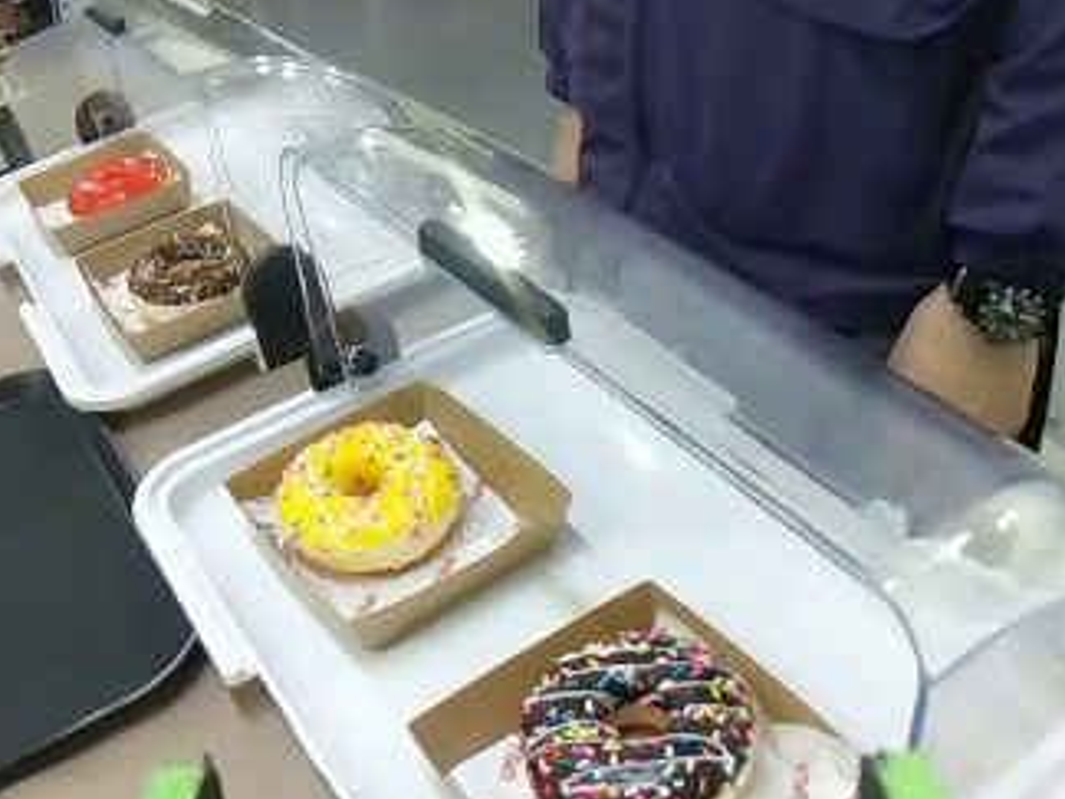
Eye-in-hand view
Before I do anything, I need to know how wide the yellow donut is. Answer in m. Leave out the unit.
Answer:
0.094
